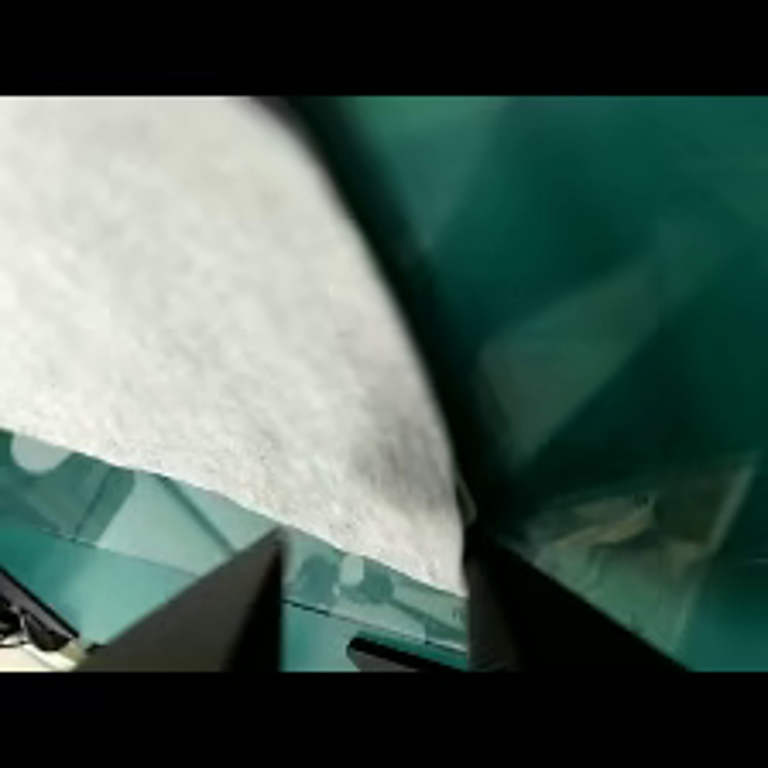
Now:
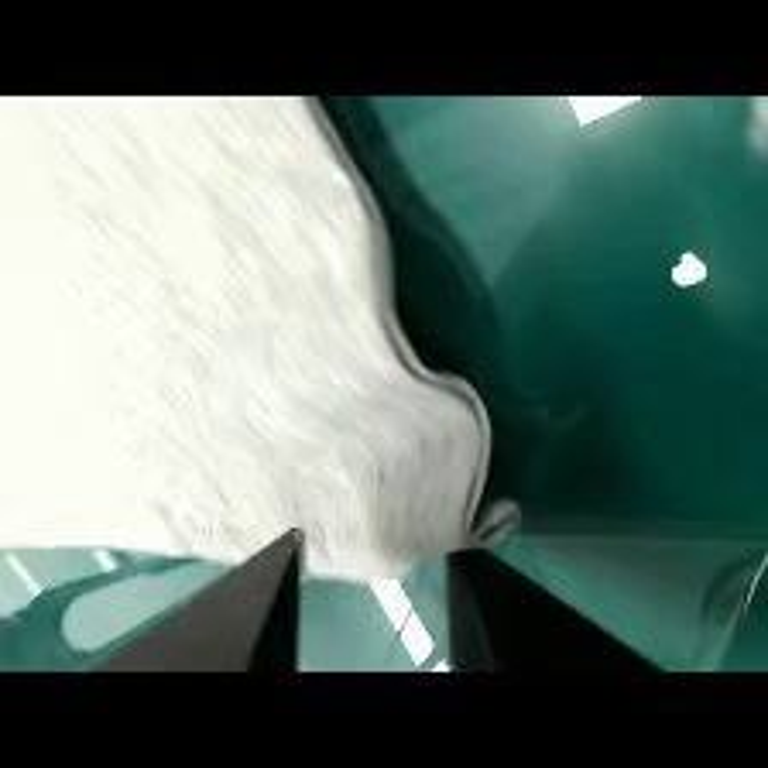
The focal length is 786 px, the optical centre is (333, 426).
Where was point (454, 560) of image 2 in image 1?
on the gripper
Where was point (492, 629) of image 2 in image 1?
on the gripper
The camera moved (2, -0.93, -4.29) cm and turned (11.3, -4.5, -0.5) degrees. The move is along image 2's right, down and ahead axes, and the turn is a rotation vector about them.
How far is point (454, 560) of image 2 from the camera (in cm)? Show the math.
In image 1: it moves with the camera, so can't triangulate
Depth by eye ≈ 15.0 cm
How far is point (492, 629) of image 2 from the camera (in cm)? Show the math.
In image 1: it moves with the camera, so can't triangulate
Depth by eye ≈ 12.5 cm
